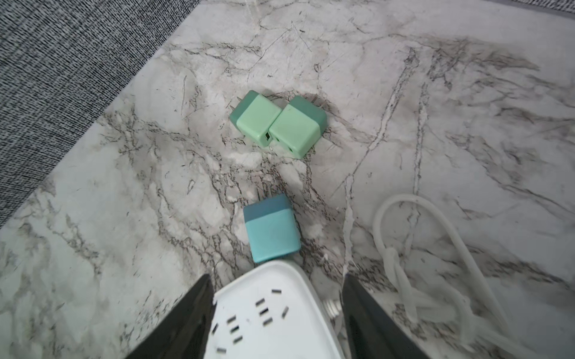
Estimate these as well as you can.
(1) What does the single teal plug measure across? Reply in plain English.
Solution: The estimated width of the single teal plug is 1.6 inches.
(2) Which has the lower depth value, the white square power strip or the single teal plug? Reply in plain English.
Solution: Comparing how far the white square power strip and the single teal plug are from the camera, the nearer is the white square power strip.
